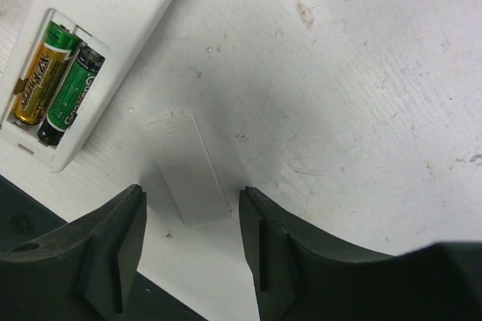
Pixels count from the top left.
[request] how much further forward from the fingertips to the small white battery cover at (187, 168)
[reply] Something like 0.6 cm.
